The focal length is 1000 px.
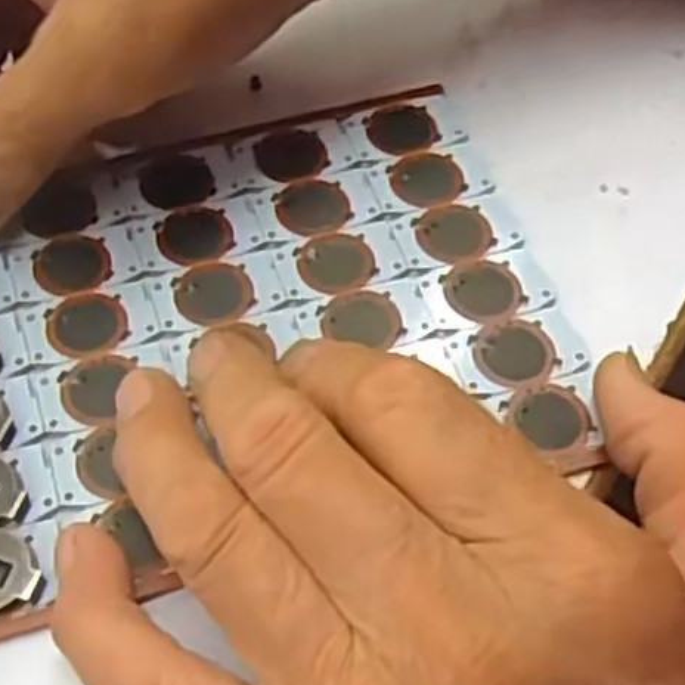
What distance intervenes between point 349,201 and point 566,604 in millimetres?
132

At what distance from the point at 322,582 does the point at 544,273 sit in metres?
0.110

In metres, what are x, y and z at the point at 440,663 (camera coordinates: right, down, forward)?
(0.015, 0.048, 0.148)

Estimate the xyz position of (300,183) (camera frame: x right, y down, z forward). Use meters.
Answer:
(-0.011, -0.040, 0.256)

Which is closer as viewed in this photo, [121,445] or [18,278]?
[121,445]

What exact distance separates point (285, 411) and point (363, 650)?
0.042m

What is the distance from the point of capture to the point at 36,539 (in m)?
0.199

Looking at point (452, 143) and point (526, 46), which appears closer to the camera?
point (452, 143)

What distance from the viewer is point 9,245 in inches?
9.48

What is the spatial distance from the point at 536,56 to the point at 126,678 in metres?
0.207

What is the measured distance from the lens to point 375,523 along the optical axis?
161mm

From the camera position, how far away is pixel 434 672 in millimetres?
148

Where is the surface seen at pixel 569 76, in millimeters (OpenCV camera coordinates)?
(63, -74, 287)

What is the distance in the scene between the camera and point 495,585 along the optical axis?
0.500ft

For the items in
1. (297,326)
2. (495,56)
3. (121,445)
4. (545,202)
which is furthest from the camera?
(495,56)

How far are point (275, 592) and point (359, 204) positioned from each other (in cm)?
11.8

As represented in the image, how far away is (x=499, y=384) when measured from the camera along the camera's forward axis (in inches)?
8.84

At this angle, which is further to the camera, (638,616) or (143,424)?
(143,424)

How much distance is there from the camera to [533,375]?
0.742 ft

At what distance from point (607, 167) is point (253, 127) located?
0.303 ft

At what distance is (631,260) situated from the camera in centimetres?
24.8

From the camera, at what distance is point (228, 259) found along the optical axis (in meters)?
0.243

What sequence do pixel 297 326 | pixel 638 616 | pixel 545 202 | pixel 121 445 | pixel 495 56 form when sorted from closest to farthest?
1. pixel 638 616
2. pixel 121 445
3. pixel 297 326
4. pixel 545 202
5. pixel 495 56
